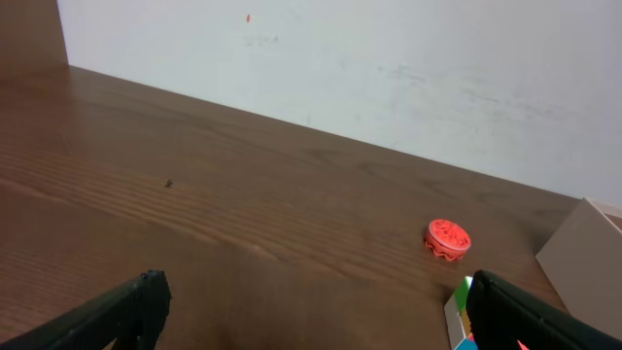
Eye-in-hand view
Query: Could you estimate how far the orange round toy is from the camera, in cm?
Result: Looks like 37.7 cm.
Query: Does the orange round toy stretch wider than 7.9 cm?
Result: No.
